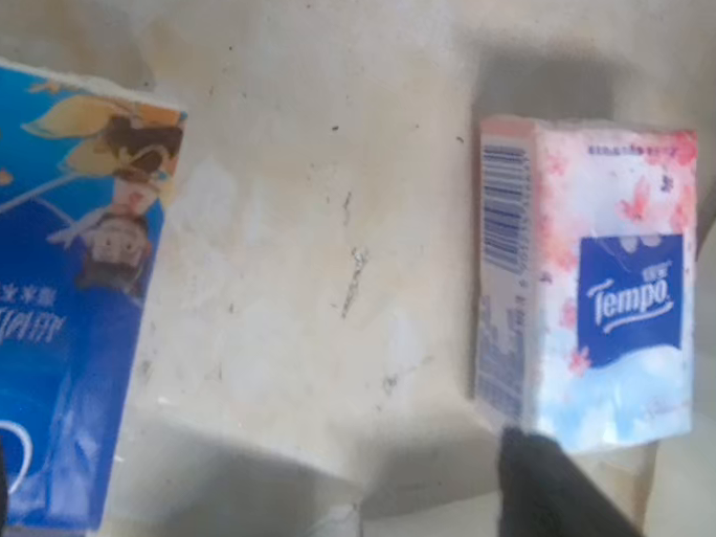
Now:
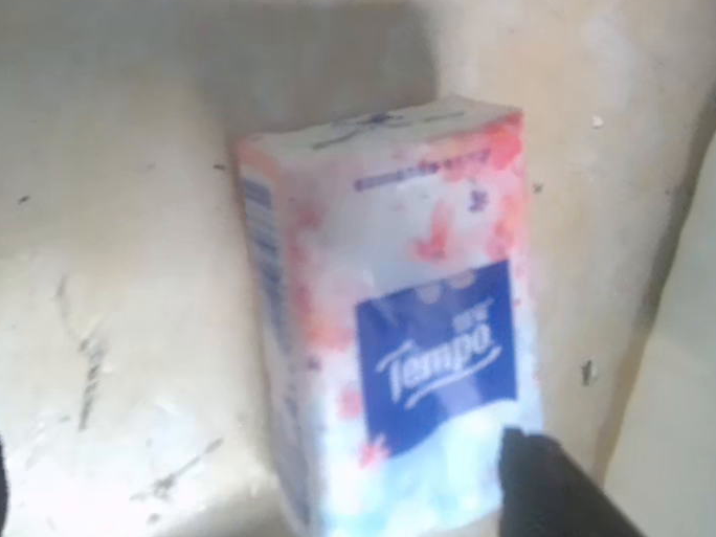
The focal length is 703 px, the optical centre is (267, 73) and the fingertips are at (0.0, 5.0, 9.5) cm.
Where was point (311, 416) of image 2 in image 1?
[538, 319]
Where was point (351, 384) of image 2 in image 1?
[570, 300]
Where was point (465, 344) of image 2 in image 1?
[649, 292]
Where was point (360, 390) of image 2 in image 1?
[576, 307]
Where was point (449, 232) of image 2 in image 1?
[646, 202]
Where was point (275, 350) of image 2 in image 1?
[502, 276]
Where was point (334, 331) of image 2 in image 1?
[564, 255]
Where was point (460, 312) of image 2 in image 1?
[648, 266]
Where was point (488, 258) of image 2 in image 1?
[670, 229]
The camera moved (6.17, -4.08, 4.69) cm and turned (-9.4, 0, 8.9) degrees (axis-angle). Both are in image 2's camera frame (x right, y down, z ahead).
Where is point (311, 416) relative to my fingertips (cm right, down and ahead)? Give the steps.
Same point in image 1: (538, 319)
Lens distortion: small
Without the rotation = (538, 319) rotated by (9.4, 0, -8.9) degrees = (553, 154)
Shift in y = 154 - 416 = -262 px
Pixels from centre = 154 - 73 = 81 px
Depth = (focal length * move down - pixels from centre * move ahead) / shift = (703 * (-4.08) - 81 * 4.69) / (-262) = (-2868.24 - 379.89) / (-262) = -3248.13 / (-262) = 12.4 cm
Right of the camera ~ 0.8 cm
Down from the camera ~ 5.7 cm
From the fingertips = (right, down, depth) - fingertips = (0.8, 5.7, 12.4) - (0.0, 5.0, 9.5) = (0.8, 0.7, 2.9) cm
Would closing now pinch that exact spot? no
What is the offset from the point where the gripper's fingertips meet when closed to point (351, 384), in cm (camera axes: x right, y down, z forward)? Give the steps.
Same point in image 1: (570, 300)
Lens distortion: small
Without the rotation = (570, 300) rotated by (9.4, 0, -8.9) degrees = (582, 131)
Shift in y = 131 - 384 = -253 px
Pixels from centre = 131 - 73 = 58 px
Depth = (focal length * move down - pixels from centre * move ahead) / shift = (703 * (-4.08) - 58 * 4.69) / (-253) = (-2868.24 - 272.02) / (-253) = -3140.26 / (-253) = 12.4 cm
Right of the camera ~ 1.5 cm
Down from the camera ~ 5.1 cm
From the fingertips = (right, down, depth) - fingertips = (1.5, 5.1, 12.4) - (0.0, 5.0, 9.5) = (1.5, 0.1, 2.9) cm
Would closing now pinch that exact spot? no
